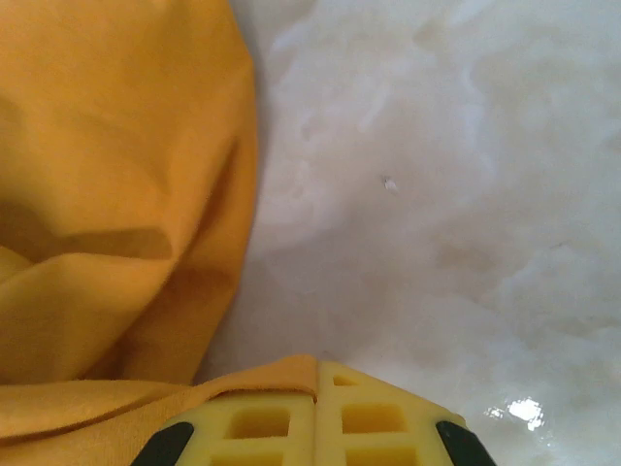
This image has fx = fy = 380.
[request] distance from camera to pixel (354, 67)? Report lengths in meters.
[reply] Approx. 0.143 meters
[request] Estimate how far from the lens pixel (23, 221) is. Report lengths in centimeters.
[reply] Approx. 14.9 centimeters
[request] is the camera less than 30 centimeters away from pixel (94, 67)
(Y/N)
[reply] Y
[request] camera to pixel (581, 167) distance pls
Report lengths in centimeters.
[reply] Approx. 13.0 centimeters
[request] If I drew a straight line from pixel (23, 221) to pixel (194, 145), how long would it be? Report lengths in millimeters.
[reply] Approx. 75 millimeters
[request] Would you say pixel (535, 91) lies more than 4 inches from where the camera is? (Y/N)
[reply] Y
